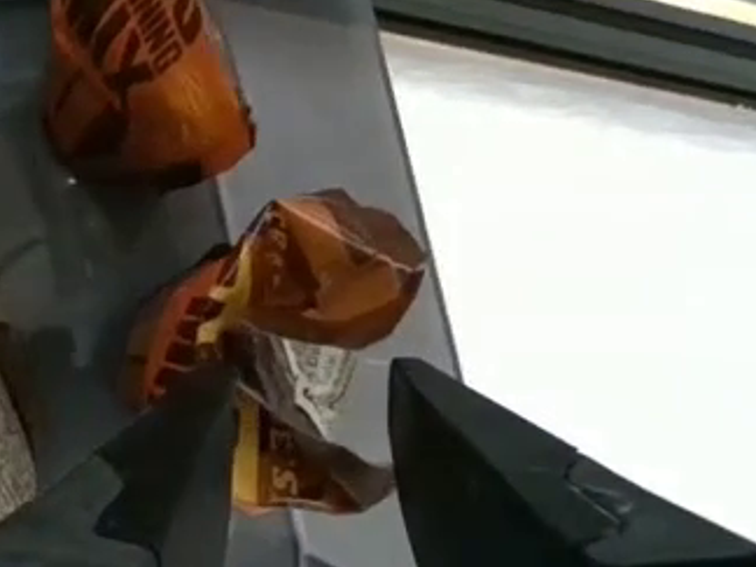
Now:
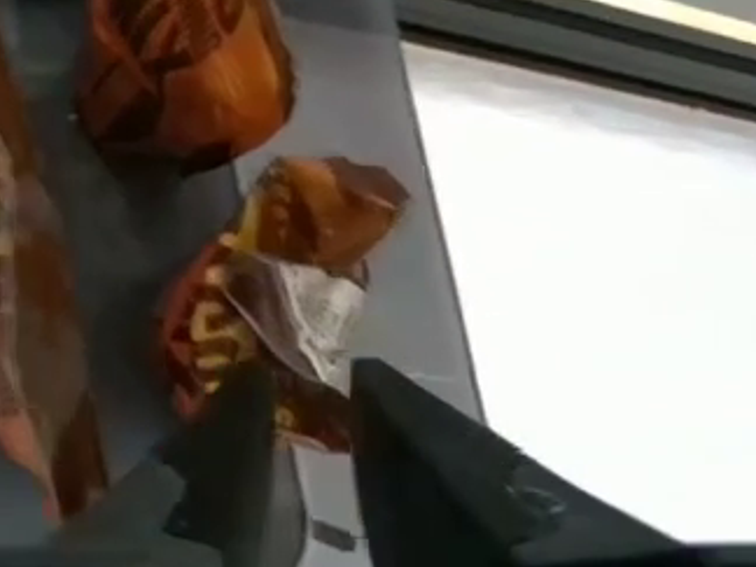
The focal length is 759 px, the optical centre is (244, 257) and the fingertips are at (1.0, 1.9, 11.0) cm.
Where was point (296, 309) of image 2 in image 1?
[290, 358]
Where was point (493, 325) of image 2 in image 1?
[500, 349]
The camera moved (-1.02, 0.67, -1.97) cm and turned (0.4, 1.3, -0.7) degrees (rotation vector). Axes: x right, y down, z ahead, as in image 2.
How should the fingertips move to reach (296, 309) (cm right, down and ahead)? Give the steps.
Match in image 1: (290, 358)
Lens distortion: small
Without the rotation = (290, 358) rotated by (-0.4, -1.3, 0.7) degrees = (272, 364)
Parallax in y = 364 − 309 = 55 px
Pixels from centre = 364 − 257 = 107 px
Depth = (focal length × move down − pixels from centre × move ahead) / parallax = (759 × 0.67 − 107 × (-1.97)) / 55 = (508.53 − (-210.79)) / 55 = 719.32 / 55 = 13.1 cm
Right of the camera = (x − centre x) × depth / focal length = (296 − 244) × 13.1 / 759 = 0.9 cm
Down from the camera = (y − centre y) × depth / focal length = (309 − 257) × 13.1 / 759 = 0.9 cm
Offset = (right, down, depth) − fingertips = (0.9, 0.9, 13.1) − (1.0, 1.9, 11.0) = (-0.1, -1.0, 2.1) cm
Would closing now pinch that exact spot? no
